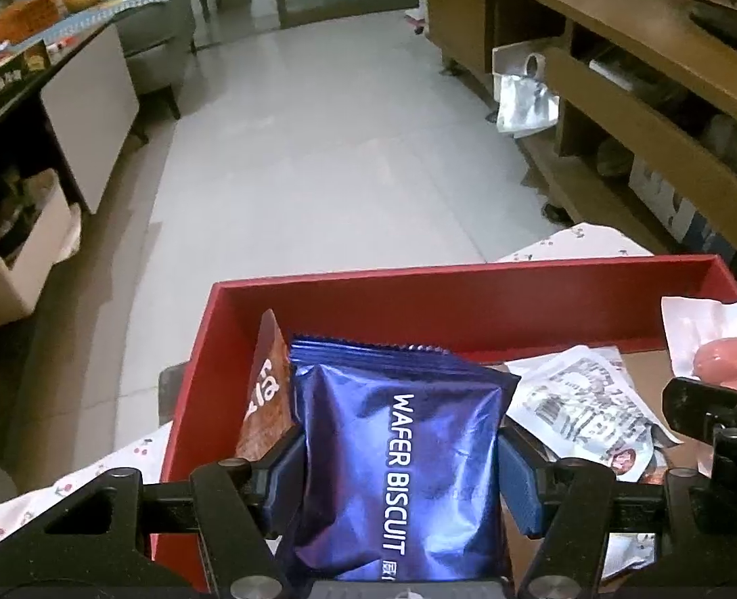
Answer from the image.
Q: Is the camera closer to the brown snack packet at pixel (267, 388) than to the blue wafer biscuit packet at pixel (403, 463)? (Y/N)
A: N.
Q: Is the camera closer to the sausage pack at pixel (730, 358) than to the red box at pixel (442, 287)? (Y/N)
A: Y.
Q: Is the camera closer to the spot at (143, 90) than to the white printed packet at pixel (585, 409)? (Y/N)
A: N.
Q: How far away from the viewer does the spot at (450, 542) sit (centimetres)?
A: Somewhere near 12.9 centimetres.
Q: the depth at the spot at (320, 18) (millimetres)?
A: It's roughly 2189 millimetres from the lens.
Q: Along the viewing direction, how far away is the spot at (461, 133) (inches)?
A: Somewhere near 43.9 inches.
